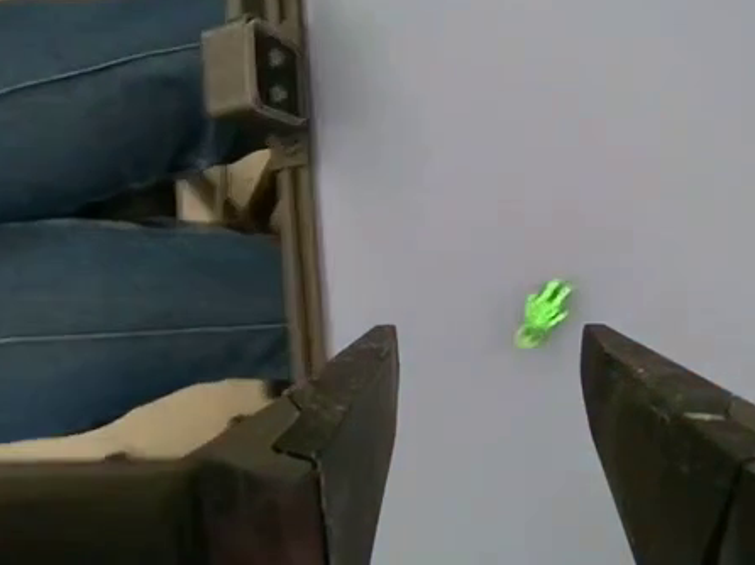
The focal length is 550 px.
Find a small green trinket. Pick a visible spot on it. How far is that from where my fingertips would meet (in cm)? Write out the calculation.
Where the fingertips would meet: pixel (495, 352), depth: about 10.9 cm
Small green trinket: pixel (545, 313), depth: about 26.1 cm
Ahead = object depth - fingertip depth = 26.1 - 10.9 = 15.2 cm
Right of the fingertips: about 3.9 cm
Down from the fingertips: about 0.7 cm
Distance = sqrt(ahead^2 + right^2 + down^2) = sqrt(15.2^2 + 3.9^2 + 0.7^2) = 15.7 cm
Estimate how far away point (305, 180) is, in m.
0.299
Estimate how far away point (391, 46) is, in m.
0.287
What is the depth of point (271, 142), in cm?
29.8
